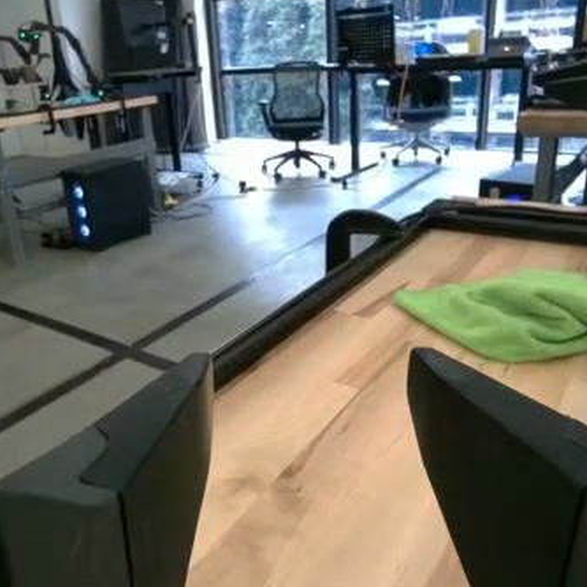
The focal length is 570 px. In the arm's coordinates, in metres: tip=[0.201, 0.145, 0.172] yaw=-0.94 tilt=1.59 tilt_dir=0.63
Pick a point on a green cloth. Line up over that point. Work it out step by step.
Green cloth: at (536, 315)
Where the gripper would land: below the picture
Gap right in the picture ≈ 0.211 m
Gap up in the picture ≈ 0.328 m
Picture right, in the arm's axes = (cos(yaw), sin(yaw)) = (cos(-0.94), sin(-0.94)) = (0.590, -0.808)
Picture up, in the arm's axes = (-sin(yaw), cos(yaw)) = (0.808, 0.590)
Move = gap right * picture right + gap up * picture up = 0.211 * (0.590, -0.808) + 0.328 * (0.808, 0.590) = (0.390, 0.023) m
New position = tip + move = (0.201, 0.145) + (0.390, 0.023) = (0.591, 0.168) m
Length of the move = sqrt(0.390^2 + 0.023^2) = 0.391 m
Lined up to begin with (within 0.02 m)? 0.391 >= 0.02, so no
